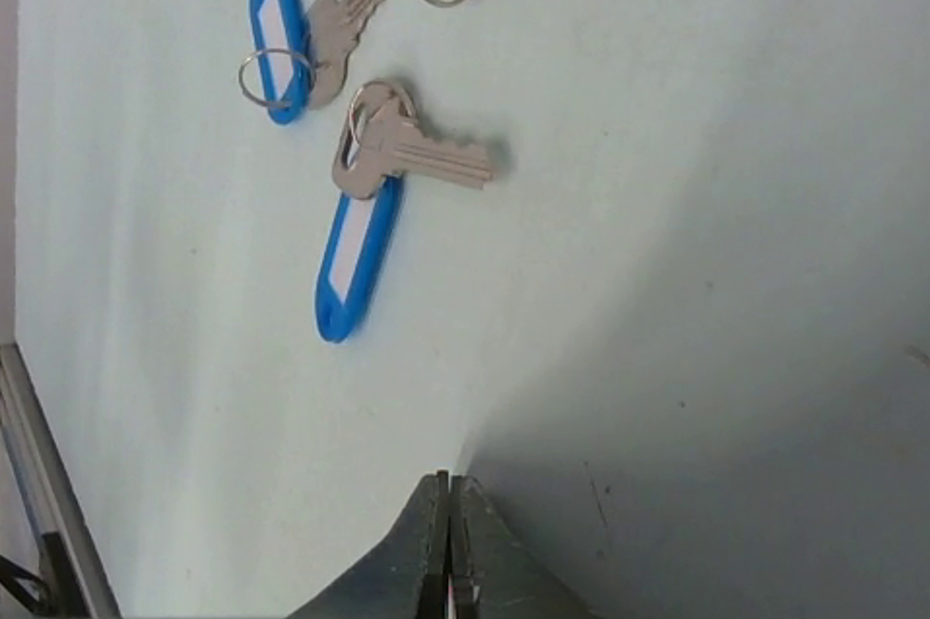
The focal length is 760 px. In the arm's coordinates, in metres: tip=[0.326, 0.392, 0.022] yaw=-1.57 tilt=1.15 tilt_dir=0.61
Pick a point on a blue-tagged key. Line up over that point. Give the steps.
Blue-tagged key: at (364, 224)
Where the gripper would land: (472, 487)
Gap right in the image ≈ -0.027 m
Gap up in the image ≈ 0.056 m
Image right, in the arm's axes = (cos(yaw), sin(yaw)) = (cos(-1.57), sin(-1.57)) = (0.001, -1.000)
Image up, in the arm's axes = (-sin(yaw), cos(yaw)) = (1.000, 0.001)
Move = gap right · image right + gap up · image up = -0.027 · (0.001, -1.000) + 0.056 · (1.000, 0.001) = (0.056, 0.027) m
New position = tip + move = (0.326, 0.392) + (0.056, 0.027) = (0.382, 0.419) m
Distance to move = √(0.056² + 0.027²) = 0.062 m
Lined up before moving (within 0.02 m)? 0.062 ≥ 0.02, so no
